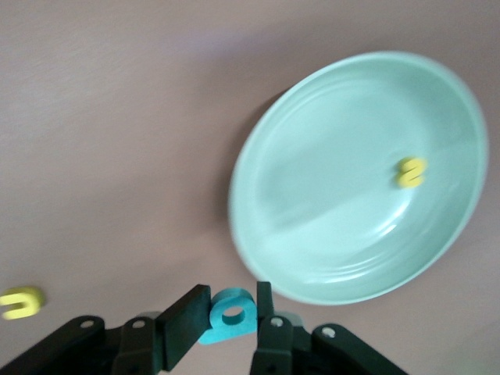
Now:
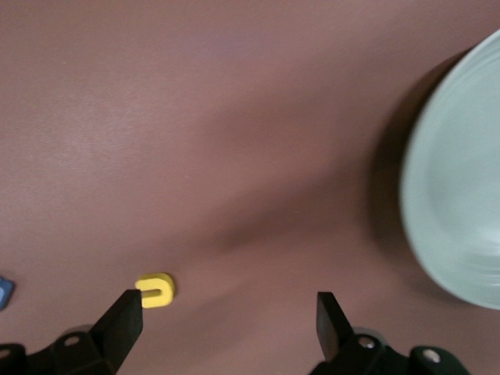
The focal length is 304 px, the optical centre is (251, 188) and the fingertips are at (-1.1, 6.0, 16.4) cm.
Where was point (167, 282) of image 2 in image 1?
[33, 295]
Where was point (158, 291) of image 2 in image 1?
[23, 304]
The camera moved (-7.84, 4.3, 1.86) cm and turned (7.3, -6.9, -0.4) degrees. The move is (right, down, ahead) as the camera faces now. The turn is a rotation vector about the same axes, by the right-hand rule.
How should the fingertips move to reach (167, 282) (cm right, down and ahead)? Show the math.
Same point in image 1: (33, 295)
Lens distortion: small
Without the rotation = (33, 295) rotated by (-7.3, 6.9, 0.4) degrees = (74, 329)
Shift in x = 74 - 167 = -93 px
Pixels from centre = 74 - 251 = -177 px
Depth = (focal length · move right - pixels from centre · move ahead) / shift = (304 · (-7.84) - (-177) · 1.86) / (-93) = (-2383.36 - (-329.22)) / (-93) = -2054.14 / (-93) = 22.1 cm
Right of the camera = (x - centre x) · depth / focal length = (167 - 251) · 22.1 / 304 = -6.1 cm
Down from the camera = (y - centre y) · depth / focal length = (282 - 188) · 22.1 / 304 = 6.8 cm
Offset = (right, down, depth) - fingertips = (-6.1, 6.8, 22.1) - (-1.1, 6.0, 16.4) = (-5.0, 0.8, 5.7) cm
Between the fingers? no
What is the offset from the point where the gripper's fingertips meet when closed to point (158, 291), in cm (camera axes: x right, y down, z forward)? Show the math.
Same point in image 1: (23, 304)
Lens distortion: small
Without the rotation = (23, 304) rotated by (-7.3, 6.9, 0.4) degrees = (64, 338)
Shift in x = 64 - 158 = -94 px
Pixels from centre = 64 - 251 = -187 px
Depth = (focal length · move right - pixels from centre · move ahead) / shift = (304 · (-7.84) - (-187) · 1.86) / (-94) = (-2383.36 - (-347.82)) / (-94) = -2035.54 / (-94) = 21.7 cm
Right of the camera = (x - centre x) · depth / focal length = (158 - 251) · 21.7 / 304 = -6.6 cm
Down from the camera = (y - centre y) · depth / focal length = (291 - 188) · 21.7 / 304 = 7.4 cm
Offset = (right, down, depth) - fingertips = (-6.6, 7.4, 21.7) - (-1.1, 6.0, 16.4) = (-5.5, 1.4, 5.3) cm
Between the fingers? no
